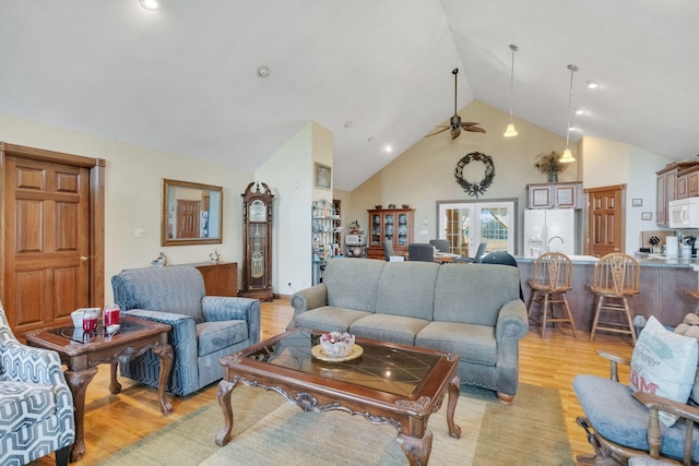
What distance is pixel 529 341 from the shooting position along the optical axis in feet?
12.6

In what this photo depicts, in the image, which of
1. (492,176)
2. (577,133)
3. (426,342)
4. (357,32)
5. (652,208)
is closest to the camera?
(426,342)

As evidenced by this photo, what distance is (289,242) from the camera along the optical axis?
593cm

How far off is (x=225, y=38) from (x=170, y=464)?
374 centimetres

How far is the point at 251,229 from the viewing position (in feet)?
18.9

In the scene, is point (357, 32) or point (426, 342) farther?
point (357, 32)

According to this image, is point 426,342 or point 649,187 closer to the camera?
point 426,342

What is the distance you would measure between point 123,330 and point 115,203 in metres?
2.64

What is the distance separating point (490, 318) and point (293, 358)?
180 cm

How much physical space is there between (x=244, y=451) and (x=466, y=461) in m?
1.23

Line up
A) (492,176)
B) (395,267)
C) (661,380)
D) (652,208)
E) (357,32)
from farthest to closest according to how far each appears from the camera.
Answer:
(492,176) > (652,208) > (357,32) > (395,267) > (661,380)

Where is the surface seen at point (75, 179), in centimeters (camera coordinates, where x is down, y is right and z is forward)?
(-62, -317, 395)

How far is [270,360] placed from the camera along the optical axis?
6.52ft

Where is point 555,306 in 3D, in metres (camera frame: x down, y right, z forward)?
(0.93, 2.63, 4.35)

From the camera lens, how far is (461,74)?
6.66 m

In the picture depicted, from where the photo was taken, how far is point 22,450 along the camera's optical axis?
1.56 metres

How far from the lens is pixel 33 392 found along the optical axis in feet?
5.32

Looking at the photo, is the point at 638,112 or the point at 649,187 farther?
the point at 649,187

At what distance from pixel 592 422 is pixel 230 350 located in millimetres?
2393

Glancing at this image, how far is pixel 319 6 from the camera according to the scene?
3.64 meters

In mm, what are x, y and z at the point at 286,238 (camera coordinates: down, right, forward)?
(95, -1098, 5961)

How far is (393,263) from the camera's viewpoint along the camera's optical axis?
351cm

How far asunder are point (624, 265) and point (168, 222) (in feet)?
18.6
